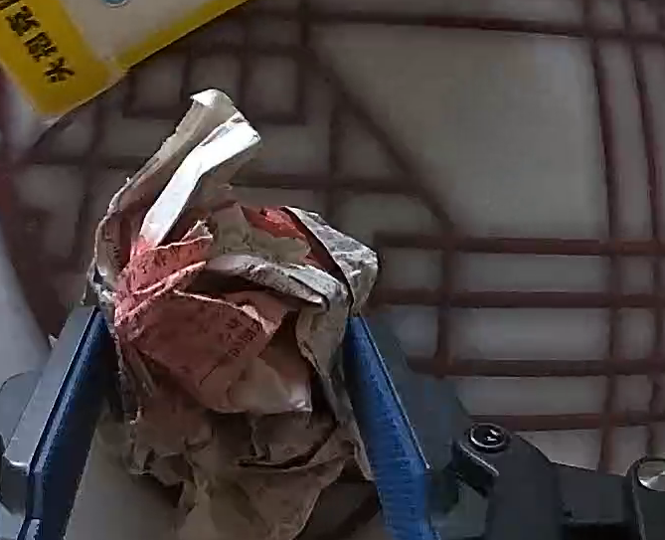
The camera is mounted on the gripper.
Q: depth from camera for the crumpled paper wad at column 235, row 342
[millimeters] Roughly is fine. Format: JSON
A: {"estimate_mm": 102}
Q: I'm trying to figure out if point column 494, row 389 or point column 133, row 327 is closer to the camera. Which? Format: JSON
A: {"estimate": "point column 133, row 327"}
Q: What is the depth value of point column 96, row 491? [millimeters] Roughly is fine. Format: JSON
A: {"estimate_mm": 145}
